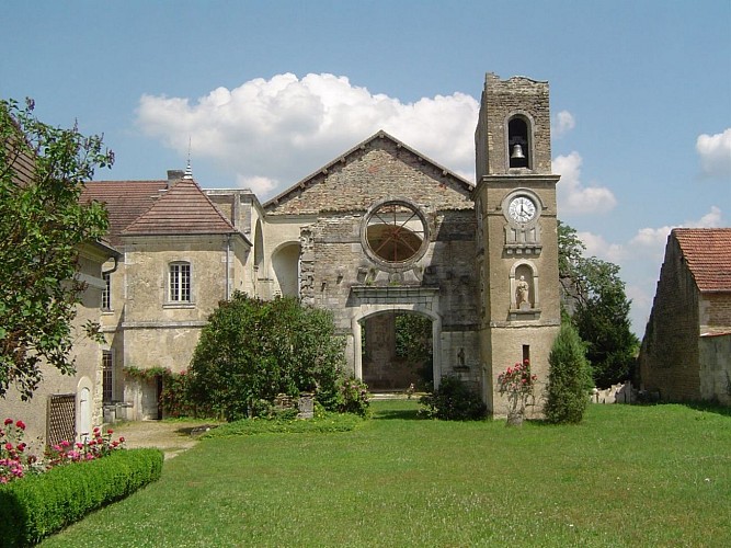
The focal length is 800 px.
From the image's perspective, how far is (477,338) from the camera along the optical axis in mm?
25516

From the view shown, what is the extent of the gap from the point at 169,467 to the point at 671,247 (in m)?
20.3

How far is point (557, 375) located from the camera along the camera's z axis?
2125 cm

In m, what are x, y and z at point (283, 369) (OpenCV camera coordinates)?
(-2.39, 2.79, 23.19)

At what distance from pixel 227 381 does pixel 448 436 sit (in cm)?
703

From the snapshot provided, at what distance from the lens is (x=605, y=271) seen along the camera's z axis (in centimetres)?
4081

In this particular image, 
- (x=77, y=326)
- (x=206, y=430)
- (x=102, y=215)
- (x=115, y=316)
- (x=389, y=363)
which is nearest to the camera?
(x=102, y=215)

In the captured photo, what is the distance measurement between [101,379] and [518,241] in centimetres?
1231

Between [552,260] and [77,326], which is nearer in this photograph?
[77,326]

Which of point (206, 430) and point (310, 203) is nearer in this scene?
point (206, 430)

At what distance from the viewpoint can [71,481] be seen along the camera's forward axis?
10.4m

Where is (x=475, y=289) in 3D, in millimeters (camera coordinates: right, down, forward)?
(3543, 514, 25766)

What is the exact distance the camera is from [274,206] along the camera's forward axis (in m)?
31.8

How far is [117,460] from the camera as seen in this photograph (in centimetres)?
1216

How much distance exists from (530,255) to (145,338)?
13.2 metres

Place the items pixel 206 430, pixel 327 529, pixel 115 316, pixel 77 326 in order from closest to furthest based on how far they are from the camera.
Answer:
pixel 327 529 < pixel 77 326 < pixel 206 430 < pixel 115 316

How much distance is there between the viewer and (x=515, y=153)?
2347 centimetres

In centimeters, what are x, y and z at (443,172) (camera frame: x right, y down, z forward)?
(297, -386, 3038)

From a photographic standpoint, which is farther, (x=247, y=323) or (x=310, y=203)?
(x=310, y=203)

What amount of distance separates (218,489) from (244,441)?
22.9 ft

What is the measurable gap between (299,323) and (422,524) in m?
13.9

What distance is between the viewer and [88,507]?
10.8 metres

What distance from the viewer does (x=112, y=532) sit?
9750 millimetres
